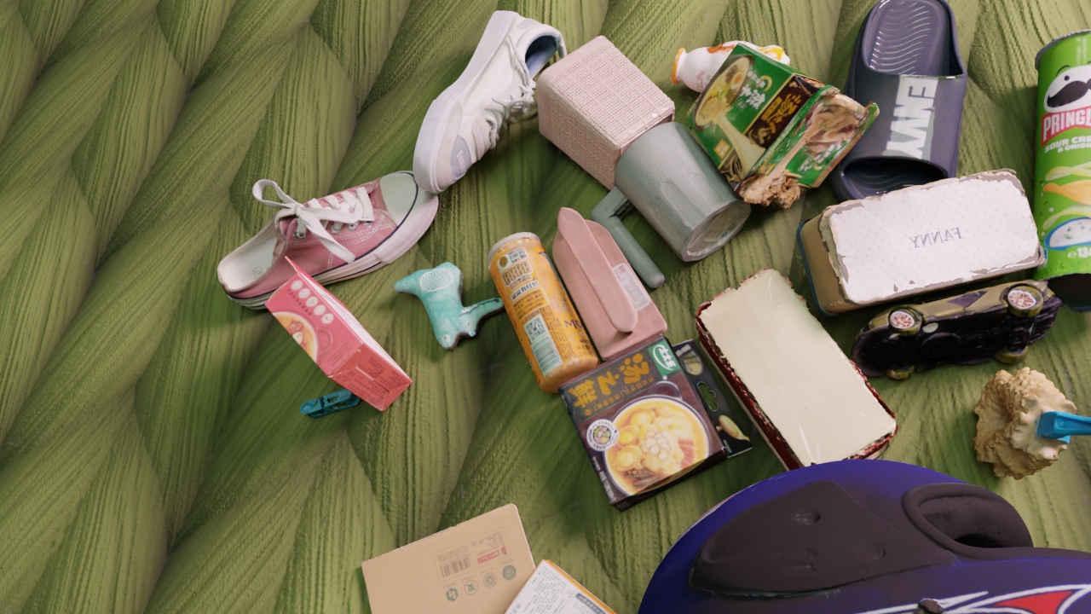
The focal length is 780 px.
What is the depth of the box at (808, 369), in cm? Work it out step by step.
Opposite edges: (744, 279), (872, 458)
Real size ≈ 17.7 cm
Apparent size = √((872 − 744)² + (458 − 279)²) = 220 px
Distance from the camera = focal length × real size ÷ apparent size = 780 × 17.7 ÷ 220 = 62.8 cm
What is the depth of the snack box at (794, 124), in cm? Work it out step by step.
Opposite edges: (703, 88), (835, 166)
Real size ≈ 13.4 cm
Apparent size = √((835 − 703)² + (166 − 88)²) = 153 px
Distance from the camera = focal length × real size ÷ apparent size = 780 × 13.4 ÷ 153 = 68.3 cm
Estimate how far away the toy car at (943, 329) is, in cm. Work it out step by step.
Opposite edges: (851, 354), (1059, 310)
Real size ≈ 16.9 cm
Apparent size = √((1059 − 851)² + (354 − 310)²) = 213 px
Distance from the camera = focal length × real size ÷ apparent size = 780 × 16.9 ÷ 213 = 61.9 cm
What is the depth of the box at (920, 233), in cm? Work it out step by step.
Opposite edges: (805, 266), (1031, 213)
Real size ≈ 18.7 cm
Apparent size = √((1031 − 805)² + (266 − 213)²) = 232 px
Distance from the camera = focal length × real size ÷ apparent size = 780 × 18.7 ÷ 232 = 62.9 cm
